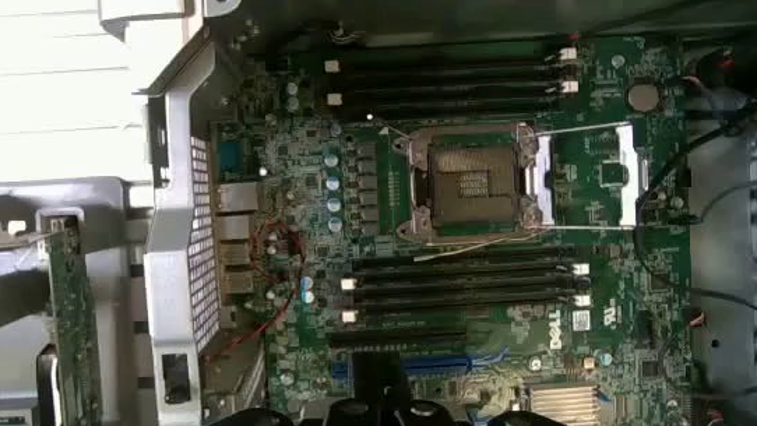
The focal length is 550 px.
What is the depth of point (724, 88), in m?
0.375
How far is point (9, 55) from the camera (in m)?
0.372
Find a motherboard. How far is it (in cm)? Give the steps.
Pixel: (426, 203)
Edges: (444, 46), (458, 405)
Size in pixels = sqrt((458 - 444)**2 + (405 - 46)**2) = 359 px
Real size ~ 23.6 cm
Distance = focal length * real size / size in pixels = 550 * 23.6 / 359 = 36.2 cm
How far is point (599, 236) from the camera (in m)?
0.361
